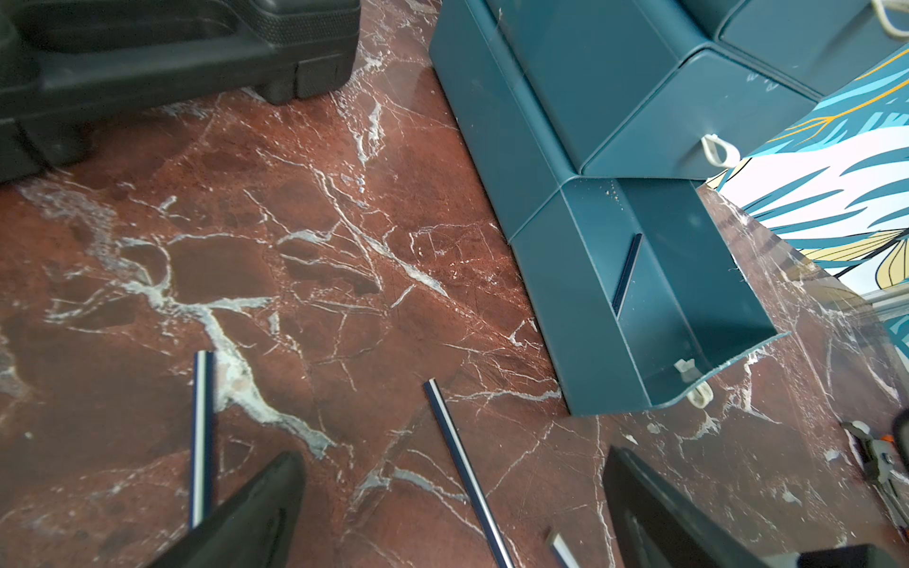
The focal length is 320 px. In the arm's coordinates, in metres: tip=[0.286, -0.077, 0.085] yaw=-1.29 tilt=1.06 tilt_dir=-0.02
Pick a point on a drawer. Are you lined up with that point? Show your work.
Drawer: pixel (822, 42)
Spot straight below the gripper: (383, 467)
Error right in the image ≈ 0.148 m
Error up in the image ≈ 0.168 m
Image right, in the arm's axes = (cos(yaw), sin(yaw)) = (cos(-1.29), sin(-1.29)) = (0.277, -0.961)
Image up, in the arm's axes = (-sin(yaw), cos(yaw)) = (0.961, 0.277)
Move = error right × image right + error up × image up = 0.148 × (0.277, -0.961) + 0.168 × (0.961, 0.277) = (0.202, -0.096) m
Goal = tip + move = (0.286, -0.077) + (0.202, -0.096) = (0.488, -0.173) m
Distance to move = √(0.202² + (-0.096)²) = 0.224 m
Lined up (within 0.02 m)? 0.224 ≥ 0.02, so no
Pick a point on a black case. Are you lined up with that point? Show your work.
Black case: pixel (93, 57)
Spot straight below the gripper: (383, 467)
Error right in the image ≈ -0.150 m
Error up in the image ≈ 0.139 m
Image right, in the arm's axes = (cos(yaw), sin(yaw)) = (cos(-1.29), sin(-1.29)) = (0.277, -0.961)
Image up, in the arm's axes = (-sin(yaw), cos(yaw)) = (0.961, 0.277)
Move = error right × image right + error up × image up = -0.150 × (0.277, -0.961) + 0.139 × (0.961, 0.277) = (0.092, 0.183) m
Goal = tip + move = (0.286, -0.077) + (0.092, 0.183) = (0.378, 0.106) m
Distance to move = √(0.092² + 0.183²) = 0.205 m
Lined up (within 0.02 m)? 0.205 ≥ 0.02, so no
